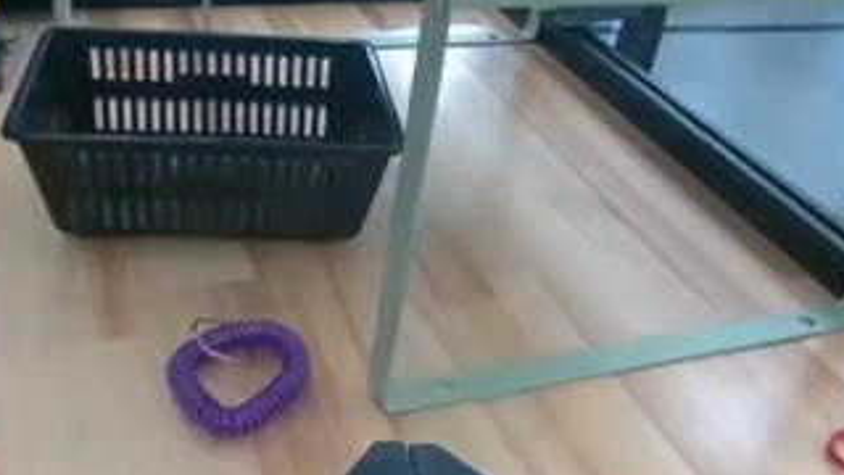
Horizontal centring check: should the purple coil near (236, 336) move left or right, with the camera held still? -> right
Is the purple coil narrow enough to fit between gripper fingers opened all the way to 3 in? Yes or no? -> yes
